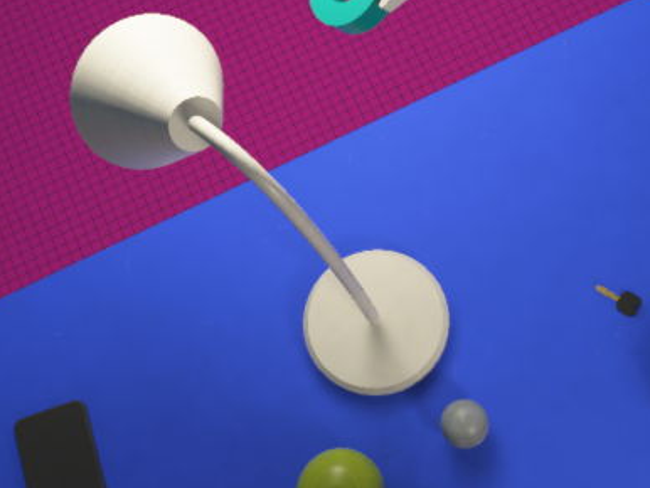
Input: What's the camera's distance to the ball seen at <463, 423>?
Output: 107.3 cm
Input: Say whether the phone seen at <66, 485> sits closer to the lens than pixel <436, 15> does.
Output: Yes
Input: How far does the camera sit from pixel <495, 285>?
Output: 114.2 cm
Input: So how far away from us is pixel <322, 305> in this picture?
Output: 114.4 cm
Input: If you measured straight from the phone seen at <66, 485> to the ball seen at <463, 423> with a ruler, what would you get?
Output: 36.4 cm
Input: Checking: how far is pixel <27, 389> from my camera right now?
Output: 118.7 cm
